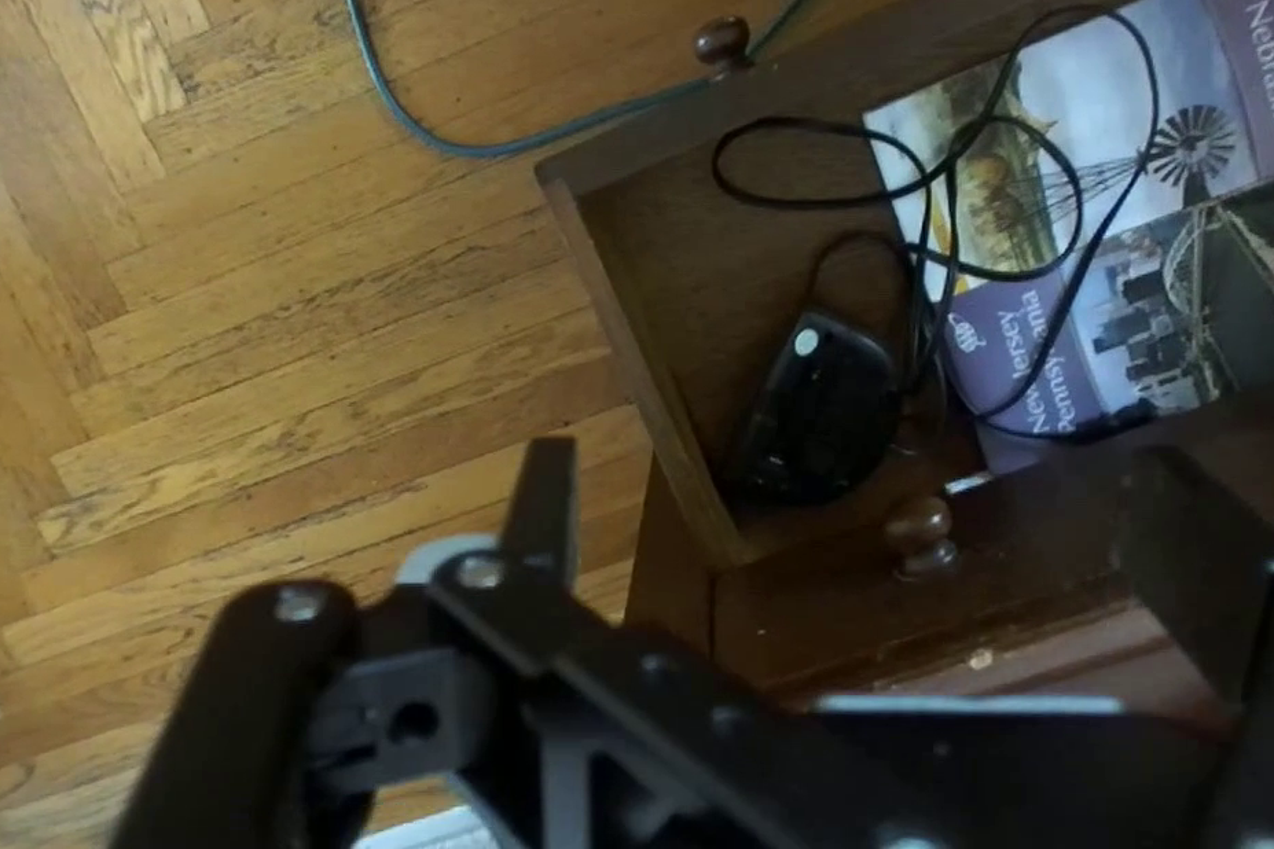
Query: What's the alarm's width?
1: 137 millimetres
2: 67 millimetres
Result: 2: 67 millimetres
